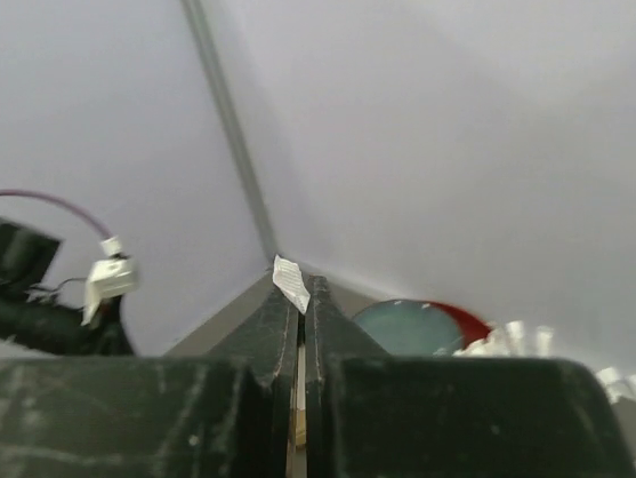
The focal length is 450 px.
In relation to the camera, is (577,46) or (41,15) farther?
(41,15)

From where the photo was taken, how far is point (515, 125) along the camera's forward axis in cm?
57.3

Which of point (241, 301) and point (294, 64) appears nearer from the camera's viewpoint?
point (294, 64)

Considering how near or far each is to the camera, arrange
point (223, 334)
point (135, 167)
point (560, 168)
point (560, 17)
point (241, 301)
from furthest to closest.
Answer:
point (241, 301) → point (223, 334) → point (135, 167) → point (560, 168) → point (560, 17)

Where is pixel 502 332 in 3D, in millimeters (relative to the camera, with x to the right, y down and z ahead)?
(201, 101, 488)

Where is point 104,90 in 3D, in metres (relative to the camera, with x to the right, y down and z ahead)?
(-0.376, -0.261, 0.774)

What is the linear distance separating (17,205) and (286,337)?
0.799 m

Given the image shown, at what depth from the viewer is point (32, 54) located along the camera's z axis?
68.4 centimetres

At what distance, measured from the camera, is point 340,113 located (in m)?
0.762

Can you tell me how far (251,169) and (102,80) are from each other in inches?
14.24

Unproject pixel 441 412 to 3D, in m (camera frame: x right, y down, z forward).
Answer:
(0.009, 0.012, 0.032)

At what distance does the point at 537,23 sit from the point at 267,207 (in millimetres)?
705

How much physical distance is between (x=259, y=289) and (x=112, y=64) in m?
0.540

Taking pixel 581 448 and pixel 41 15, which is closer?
pixel 581 448

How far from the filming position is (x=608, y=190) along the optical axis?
0.538 metres

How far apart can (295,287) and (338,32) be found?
2.115 ft

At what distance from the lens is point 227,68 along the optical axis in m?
0.902

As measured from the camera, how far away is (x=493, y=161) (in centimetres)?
62.0

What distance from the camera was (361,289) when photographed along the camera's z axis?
950 millimetres

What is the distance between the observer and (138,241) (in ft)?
2.910

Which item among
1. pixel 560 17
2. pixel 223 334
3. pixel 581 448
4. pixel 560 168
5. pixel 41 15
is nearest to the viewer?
pixel 581 448

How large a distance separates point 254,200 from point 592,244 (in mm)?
702

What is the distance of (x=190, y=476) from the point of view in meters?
0.030
